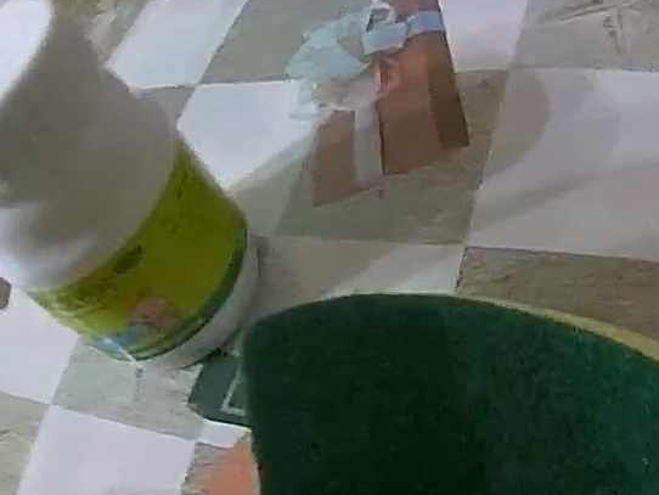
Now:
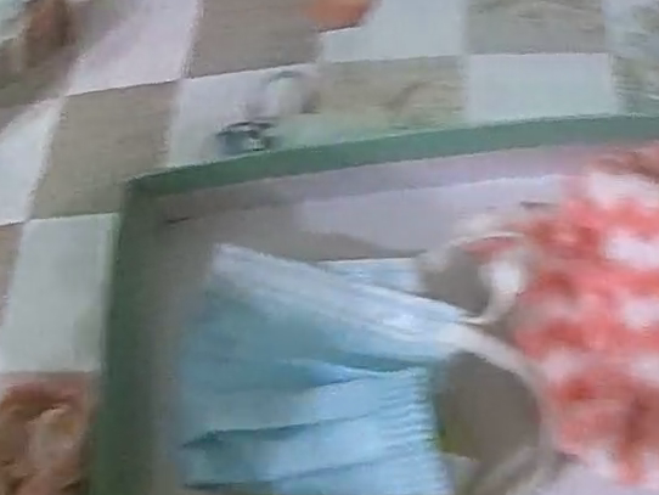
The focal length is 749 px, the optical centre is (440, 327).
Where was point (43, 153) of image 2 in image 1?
hidden
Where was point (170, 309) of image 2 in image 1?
out of view
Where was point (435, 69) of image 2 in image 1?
out of view
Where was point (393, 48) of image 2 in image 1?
out of view
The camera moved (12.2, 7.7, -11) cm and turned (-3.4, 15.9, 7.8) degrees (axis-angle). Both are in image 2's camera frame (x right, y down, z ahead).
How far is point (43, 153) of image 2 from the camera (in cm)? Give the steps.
Same point in image 1: hidden, so can't triangulate
Estimated depth ≈ 29.4 cm
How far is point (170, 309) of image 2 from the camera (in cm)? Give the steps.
Same point in image 1: out of view, so can't triangulate
Estimated depth ≈ 25.6 cm
